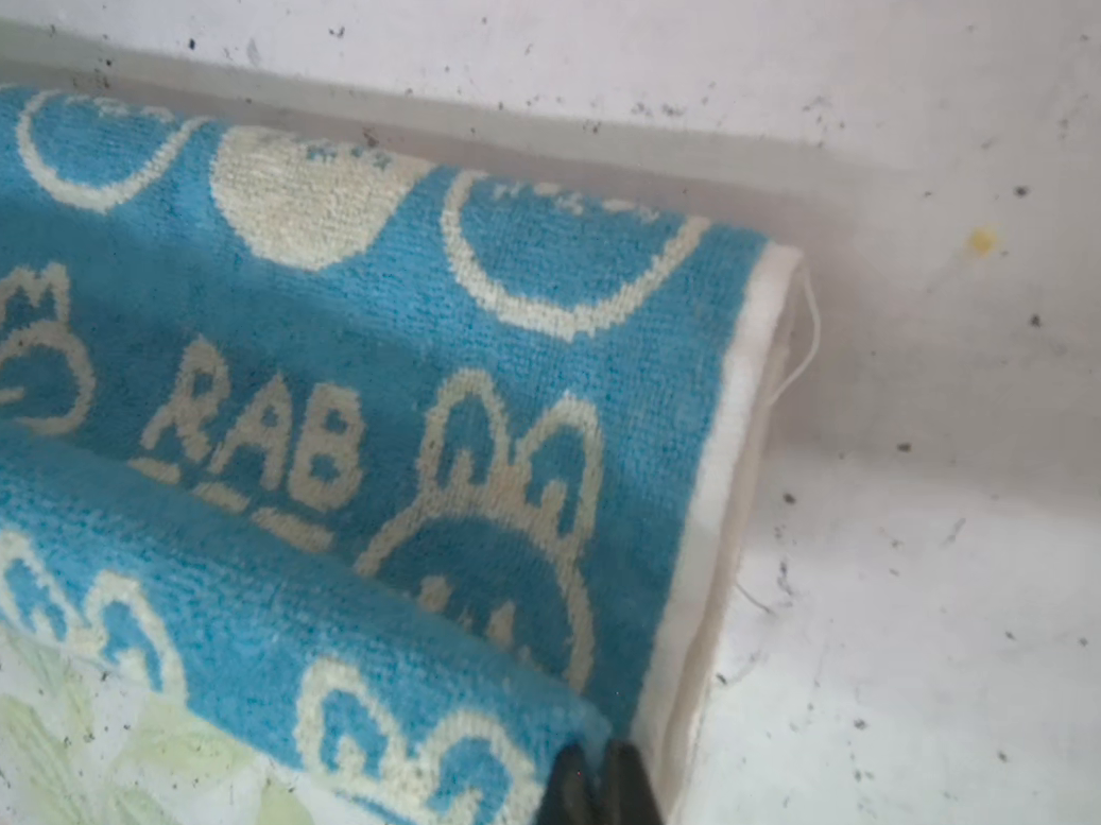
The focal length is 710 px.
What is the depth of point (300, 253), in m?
0.14
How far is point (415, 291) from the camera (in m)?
0.13
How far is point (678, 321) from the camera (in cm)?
11.5
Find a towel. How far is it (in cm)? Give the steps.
Pixel: (351, 373)
Edges: (116, 668), (238, 126)
Apparent size = sqrt((238 - 116)^2 + (668 - 126)^2) = 556 px
Actual size ≈ 10.0 cm
Distance = focal length * actual size / apparent size = 710 * 10.0 / 556 = 12.8 cm
